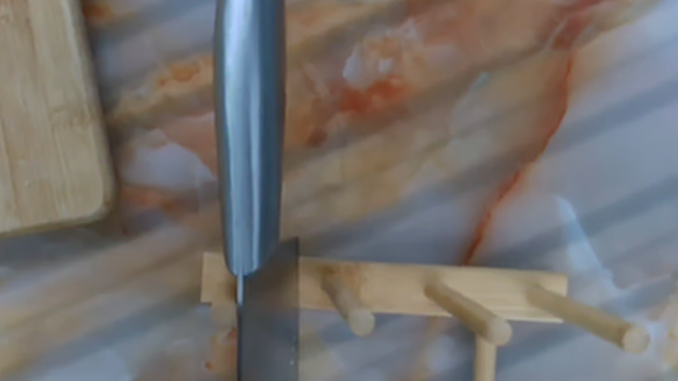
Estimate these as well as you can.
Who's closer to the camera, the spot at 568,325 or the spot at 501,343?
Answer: The spot at 501,343
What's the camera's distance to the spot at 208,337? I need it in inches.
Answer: ~13.7 inches
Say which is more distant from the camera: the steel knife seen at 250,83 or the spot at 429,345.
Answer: The spot at 429,345
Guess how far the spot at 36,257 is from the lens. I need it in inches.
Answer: ~13.3 inches
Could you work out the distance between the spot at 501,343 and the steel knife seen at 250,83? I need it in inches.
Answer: ~4.5 inches
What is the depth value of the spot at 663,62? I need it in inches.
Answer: ~14.6 inches
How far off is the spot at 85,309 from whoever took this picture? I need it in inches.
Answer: ~13.4 inches
